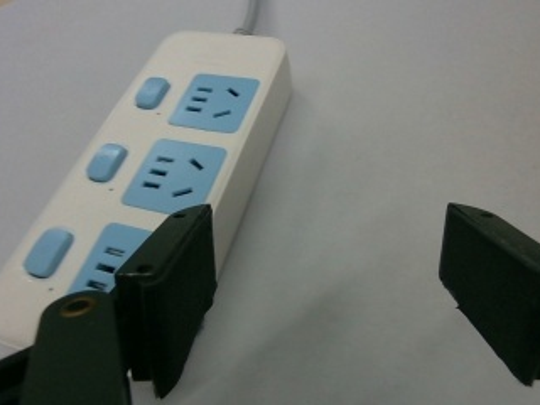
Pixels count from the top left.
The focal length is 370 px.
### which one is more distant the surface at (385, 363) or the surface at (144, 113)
Ranking the surface at (385, 363) and the surface at (144, 113) by depth, the farther comes out as the surface at (144, 113).

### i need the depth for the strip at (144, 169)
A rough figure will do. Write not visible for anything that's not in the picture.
The camera is separated from the strip at (144, 169) by 156 millimetres.

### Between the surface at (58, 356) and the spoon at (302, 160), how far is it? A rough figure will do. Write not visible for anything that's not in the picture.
not visible

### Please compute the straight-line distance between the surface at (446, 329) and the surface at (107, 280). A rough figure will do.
The distance of the surface at (446, 329) from the surface at (107, 280) is about 124 millimetres.

